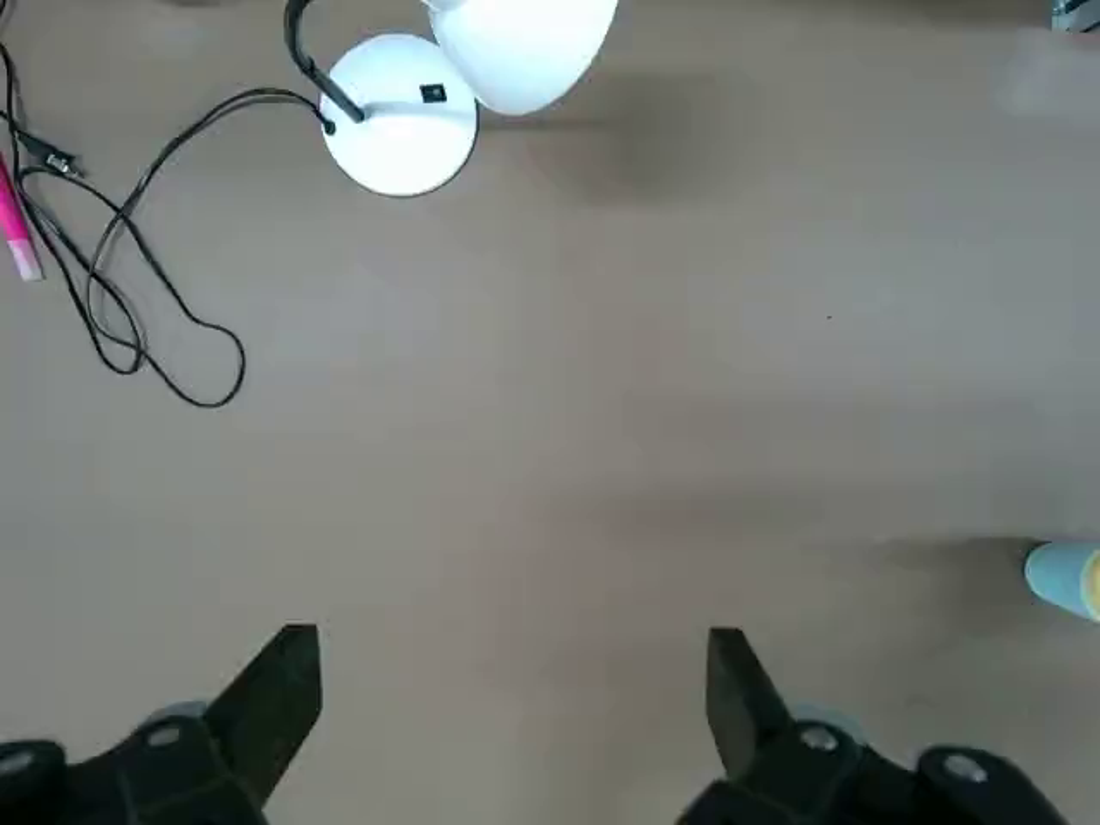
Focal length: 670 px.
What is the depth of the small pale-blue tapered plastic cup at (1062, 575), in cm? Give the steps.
Physical size ≈ 6.1 cm
Edge pixels: (1062, 543), (1062, 607)
Size in pixels = 607 - 543 = 64 px
Distance from the camera = focal length · physical size / size in pixels = 670 · 6.1 / 64 = 63.9 cm
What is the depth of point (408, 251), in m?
0.612
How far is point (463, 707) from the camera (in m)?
0.658
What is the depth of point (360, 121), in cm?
57.6
